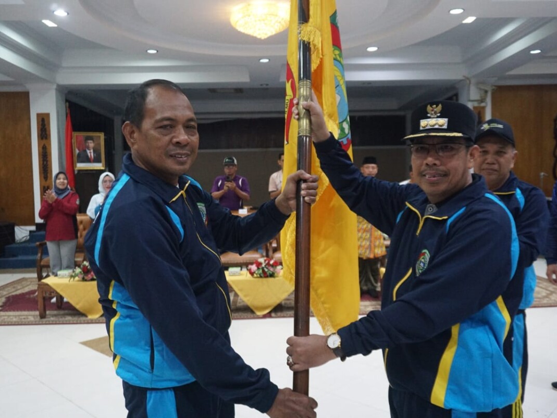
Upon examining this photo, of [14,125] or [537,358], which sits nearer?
[537,358]

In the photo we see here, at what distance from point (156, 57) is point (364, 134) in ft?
23.1

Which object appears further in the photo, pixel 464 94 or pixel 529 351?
pixel 464 94

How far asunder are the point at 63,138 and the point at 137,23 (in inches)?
140

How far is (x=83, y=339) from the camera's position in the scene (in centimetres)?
417

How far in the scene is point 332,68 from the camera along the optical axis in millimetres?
1933

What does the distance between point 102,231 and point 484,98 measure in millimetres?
8772

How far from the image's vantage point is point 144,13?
5539 mm

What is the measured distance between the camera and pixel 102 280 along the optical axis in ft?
4.01

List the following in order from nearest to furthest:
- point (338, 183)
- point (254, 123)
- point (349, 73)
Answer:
point (338, 183) < point (349, 73) < point (254, 123)

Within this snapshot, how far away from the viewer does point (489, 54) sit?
7308mm

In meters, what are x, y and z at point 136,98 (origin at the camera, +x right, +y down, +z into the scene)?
(-0.41, -0.32, 1.27)

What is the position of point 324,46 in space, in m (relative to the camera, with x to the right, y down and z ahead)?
(0.20, -0.71, 1.88)

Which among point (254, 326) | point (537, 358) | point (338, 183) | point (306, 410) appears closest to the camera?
point (306, 410)

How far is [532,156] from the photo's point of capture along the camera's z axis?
8.93m

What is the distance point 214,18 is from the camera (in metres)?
5.64

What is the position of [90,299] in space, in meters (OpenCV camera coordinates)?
(-2.04, 0.99, 4.74)

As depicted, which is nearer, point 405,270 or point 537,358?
point 405,270

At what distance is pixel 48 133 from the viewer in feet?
26.8

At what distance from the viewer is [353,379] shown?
10.4 ft

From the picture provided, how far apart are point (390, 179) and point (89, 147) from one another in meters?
8.46

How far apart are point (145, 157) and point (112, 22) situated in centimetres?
530

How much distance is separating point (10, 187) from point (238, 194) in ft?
17.6
